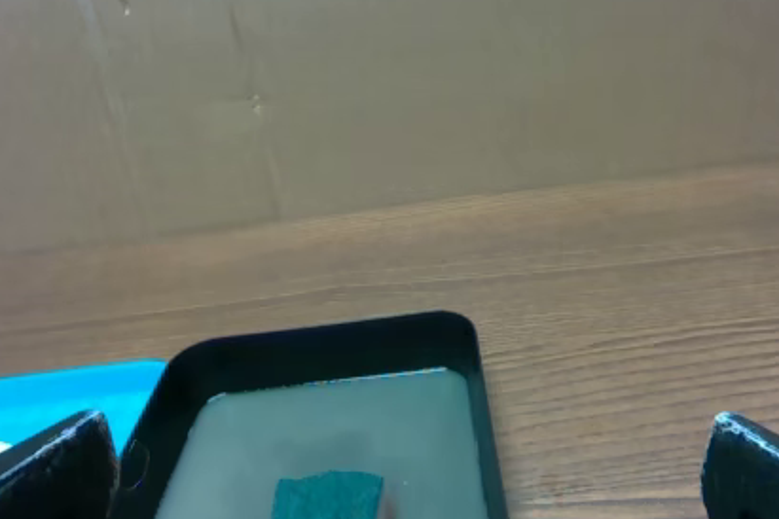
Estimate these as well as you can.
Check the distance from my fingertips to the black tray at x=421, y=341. 28.7 centimeters.
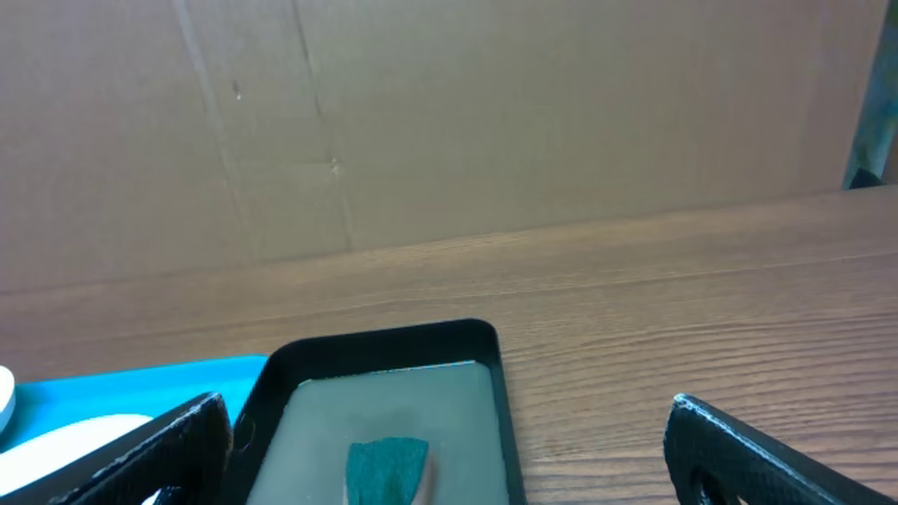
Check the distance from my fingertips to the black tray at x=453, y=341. 28.7 centimeters.
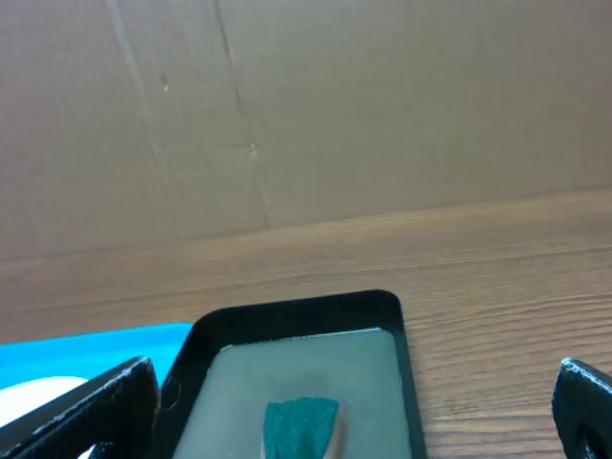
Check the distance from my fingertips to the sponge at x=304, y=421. 19.9 centimeters.
